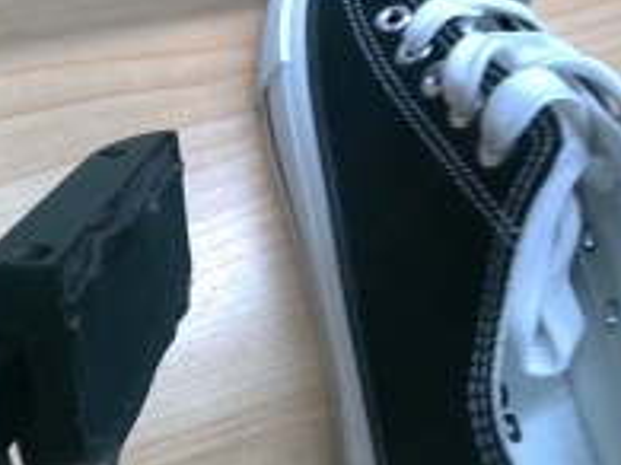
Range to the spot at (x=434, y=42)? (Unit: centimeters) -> Depth: 17.2 centimeters.
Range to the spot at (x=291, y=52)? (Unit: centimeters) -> Depth: 19.6 centimeters.
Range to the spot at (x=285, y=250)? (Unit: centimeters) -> Depth: 19.9 centimeters.
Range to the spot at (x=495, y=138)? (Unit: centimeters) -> Depth: 14.3 centimeters.
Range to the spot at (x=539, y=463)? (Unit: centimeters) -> Depth: 17.1 centimeters.
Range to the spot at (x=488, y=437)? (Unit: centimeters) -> Depth: 12.9 centimeters.
